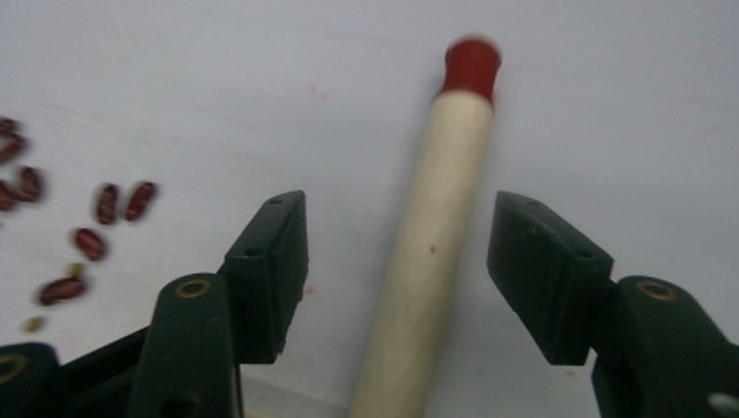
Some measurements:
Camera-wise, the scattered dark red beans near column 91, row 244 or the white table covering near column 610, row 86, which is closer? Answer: the scattered dark red beans
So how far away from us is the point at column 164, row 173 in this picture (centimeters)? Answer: 15.4cm
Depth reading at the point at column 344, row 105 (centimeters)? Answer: 16.5cm
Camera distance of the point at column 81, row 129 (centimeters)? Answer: 16.3cm
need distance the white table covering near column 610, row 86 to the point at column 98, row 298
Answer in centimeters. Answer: 22.6cm
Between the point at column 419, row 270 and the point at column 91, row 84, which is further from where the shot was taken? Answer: the point at column 91, row 84
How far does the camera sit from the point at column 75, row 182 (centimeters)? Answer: 15.4cm
